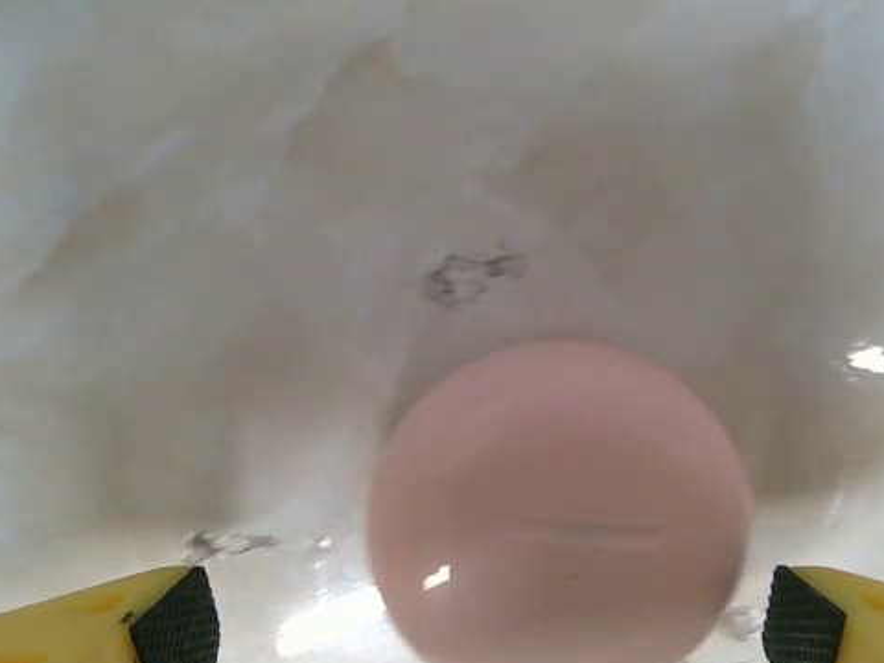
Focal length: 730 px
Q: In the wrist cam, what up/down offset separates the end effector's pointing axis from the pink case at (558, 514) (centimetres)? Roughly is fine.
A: up 1
